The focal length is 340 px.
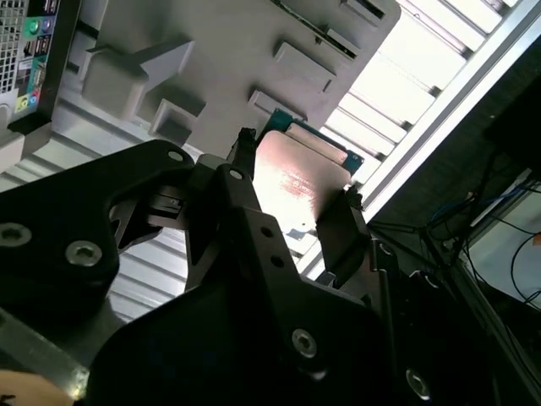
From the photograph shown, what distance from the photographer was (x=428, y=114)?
32.9 cm

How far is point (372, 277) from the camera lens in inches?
3.98

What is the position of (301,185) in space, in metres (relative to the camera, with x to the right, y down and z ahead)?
(0.014, -0.007, 0.146)

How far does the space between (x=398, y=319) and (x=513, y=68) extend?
52.74 inches

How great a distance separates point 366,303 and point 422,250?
1371 mm

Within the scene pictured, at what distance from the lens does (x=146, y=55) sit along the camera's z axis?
0.212 meters

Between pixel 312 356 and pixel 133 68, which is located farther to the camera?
pixel 133 68

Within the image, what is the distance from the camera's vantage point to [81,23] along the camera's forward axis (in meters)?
0.297

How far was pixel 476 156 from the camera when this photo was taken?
1235 mm

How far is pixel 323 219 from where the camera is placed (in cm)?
15.9

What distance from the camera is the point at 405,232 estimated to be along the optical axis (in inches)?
52.43

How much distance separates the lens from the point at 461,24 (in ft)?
0.942

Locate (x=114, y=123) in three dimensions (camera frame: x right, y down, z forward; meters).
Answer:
(-0.161, -0.081, 0.347)

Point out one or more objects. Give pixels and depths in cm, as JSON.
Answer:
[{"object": "cpu", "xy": [299, 169], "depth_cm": 14.2}, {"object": "grey tray", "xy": [210, 50], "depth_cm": 30.0}]

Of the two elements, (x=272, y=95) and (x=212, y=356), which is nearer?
(x=212, y=356)

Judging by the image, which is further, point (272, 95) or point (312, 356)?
point (272, 95)

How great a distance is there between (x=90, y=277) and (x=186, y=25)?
286 mm

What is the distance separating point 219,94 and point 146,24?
0.277 feet
